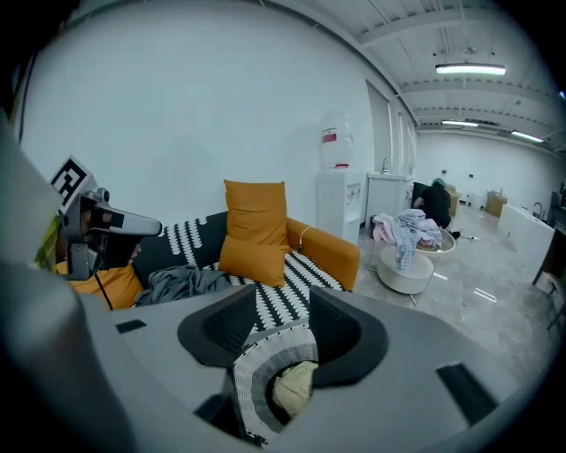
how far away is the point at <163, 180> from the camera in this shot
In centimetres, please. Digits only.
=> 57.5
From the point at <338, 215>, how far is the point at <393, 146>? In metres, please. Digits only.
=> 2.891
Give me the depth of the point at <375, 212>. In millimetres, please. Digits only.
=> 1627
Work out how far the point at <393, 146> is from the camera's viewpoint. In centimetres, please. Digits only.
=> 228.4
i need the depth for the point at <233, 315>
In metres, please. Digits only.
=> 0.065
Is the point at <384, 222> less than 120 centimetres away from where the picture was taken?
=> Yes
